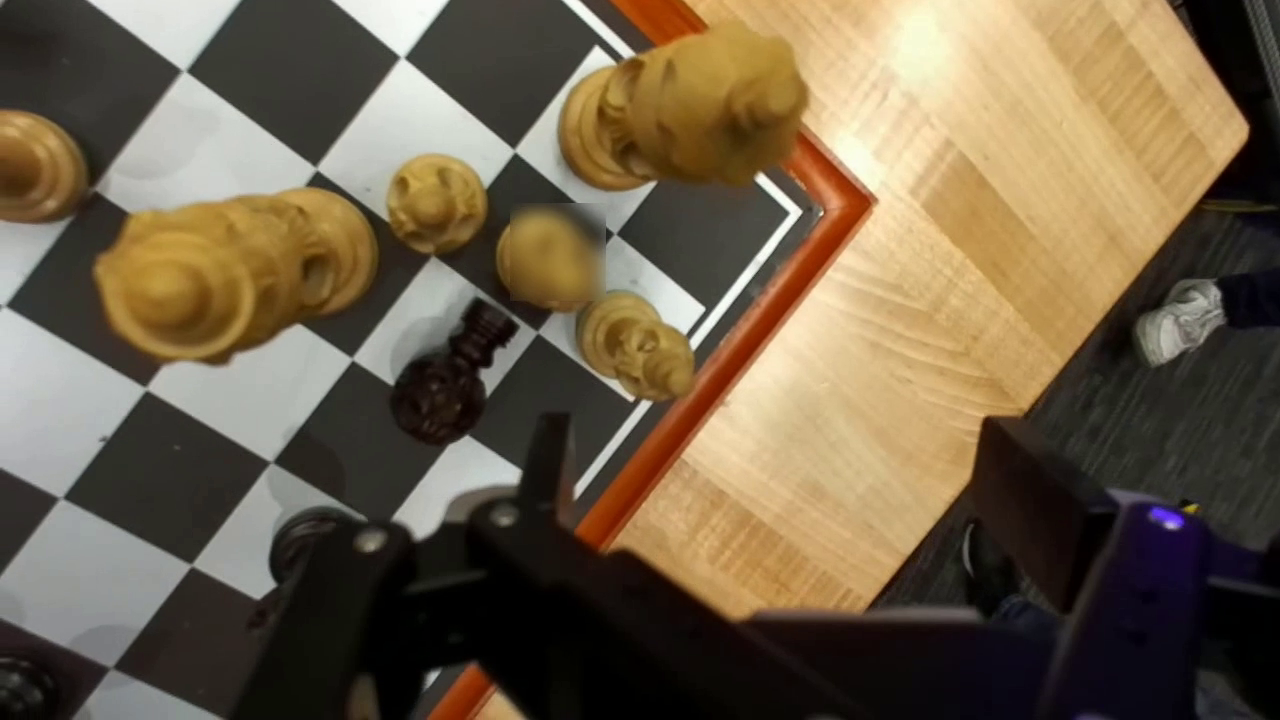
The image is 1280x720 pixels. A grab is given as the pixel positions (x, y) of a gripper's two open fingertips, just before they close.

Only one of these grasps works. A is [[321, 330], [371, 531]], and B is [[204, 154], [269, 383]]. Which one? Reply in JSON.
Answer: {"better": "B", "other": "finger_hits_object"}

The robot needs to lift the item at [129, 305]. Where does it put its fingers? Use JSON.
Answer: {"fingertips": [[168, 145], [285, 390]]}

